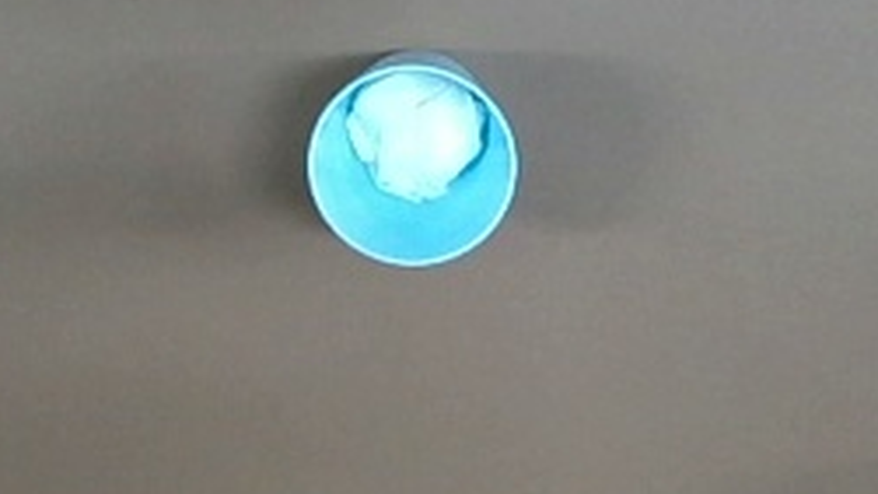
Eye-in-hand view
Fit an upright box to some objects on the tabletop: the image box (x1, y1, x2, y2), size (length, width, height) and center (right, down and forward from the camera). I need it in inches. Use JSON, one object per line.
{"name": "small blue cup", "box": [308, 53, 518, 266], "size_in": [3.2, 3.1, 1.8], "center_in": [-0.5, -1.4, 22.1]}

